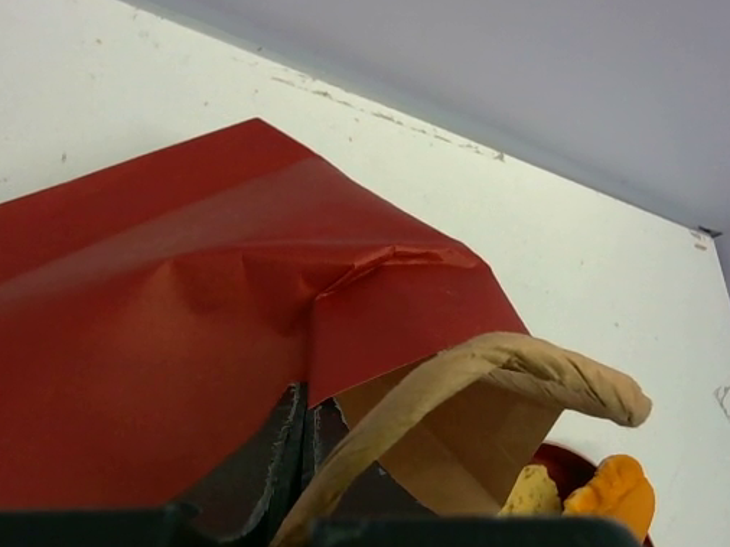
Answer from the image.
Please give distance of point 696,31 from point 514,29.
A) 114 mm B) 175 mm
B
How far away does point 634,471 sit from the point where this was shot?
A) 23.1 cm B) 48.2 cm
B
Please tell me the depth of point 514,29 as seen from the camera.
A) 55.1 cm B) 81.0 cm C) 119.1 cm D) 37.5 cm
A
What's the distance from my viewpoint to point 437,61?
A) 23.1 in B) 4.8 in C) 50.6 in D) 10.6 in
A
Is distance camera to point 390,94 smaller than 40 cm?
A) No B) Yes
A
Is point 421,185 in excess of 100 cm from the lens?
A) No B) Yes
A
